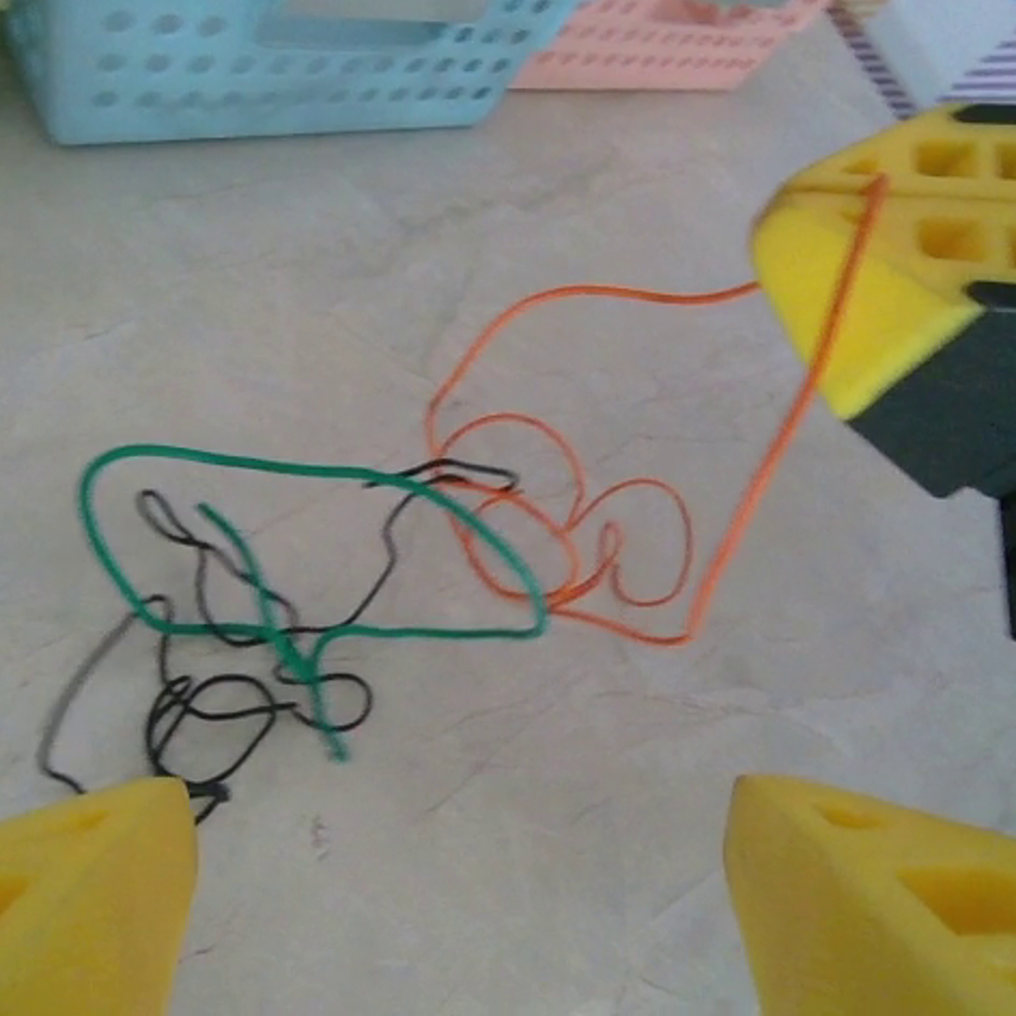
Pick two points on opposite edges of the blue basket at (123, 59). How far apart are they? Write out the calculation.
True size ~ 19.3 cm
Opposite edges: (20, 63), (524, 63)
Size in pixels = 524 - 20 = 504 px
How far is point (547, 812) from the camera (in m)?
0.265
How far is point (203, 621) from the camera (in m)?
0.242
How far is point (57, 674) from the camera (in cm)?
21.9
